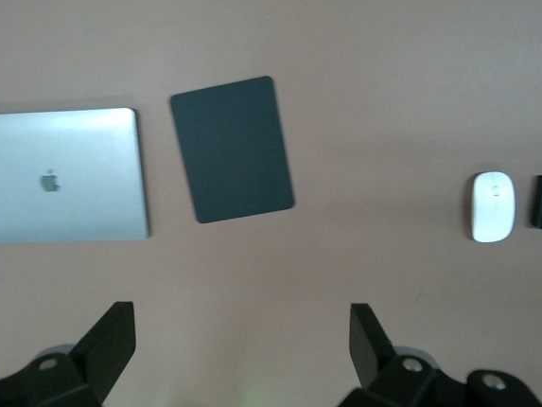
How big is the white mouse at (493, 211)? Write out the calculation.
Actual size ≈ 11.1 cm
Edges: (493, 171), (493, 241)
Size in pixels = 241 - 171 = 70 px
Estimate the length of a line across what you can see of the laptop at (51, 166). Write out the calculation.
Actual size ≈ 21.1 cm
Edges: (49, 111), (55, 240)
Size in pixels = √((55 - 49)² + (240 - 111)²) = 129 px
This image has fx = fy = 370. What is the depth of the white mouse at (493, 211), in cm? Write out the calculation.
Depth = focal length × actual size / size in pixels = 370 × 11.1 / 70 = 58.7 cm
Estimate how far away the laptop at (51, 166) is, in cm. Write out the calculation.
Depth = focal length × actual size / size in pixels = 370 × 21.1 / 129 = 60.5 cm
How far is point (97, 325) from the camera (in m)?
0.128
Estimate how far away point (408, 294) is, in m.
0.611
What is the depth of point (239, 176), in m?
0.579
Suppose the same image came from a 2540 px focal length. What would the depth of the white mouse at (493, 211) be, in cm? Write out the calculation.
Depth = focal length × actual size / size in pixels = 2540 × 11.1 / 70 = 402.8 cm
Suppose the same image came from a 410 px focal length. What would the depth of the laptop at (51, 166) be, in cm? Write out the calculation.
Depth = focal length × actual size / size in pixels = 410 × 21.1 / 129 = 67.1 cm
